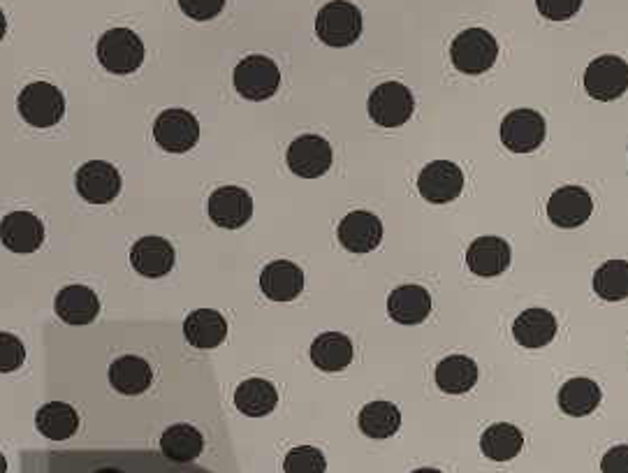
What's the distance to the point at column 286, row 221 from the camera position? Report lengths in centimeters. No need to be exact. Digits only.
24
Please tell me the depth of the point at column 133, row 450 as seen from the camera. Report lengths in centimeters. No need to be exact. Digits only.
26
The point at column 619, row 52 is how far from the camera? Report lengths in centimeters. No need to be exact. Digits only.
24
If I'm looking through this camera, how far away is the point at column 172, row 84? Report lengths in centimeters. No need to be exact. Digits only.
23
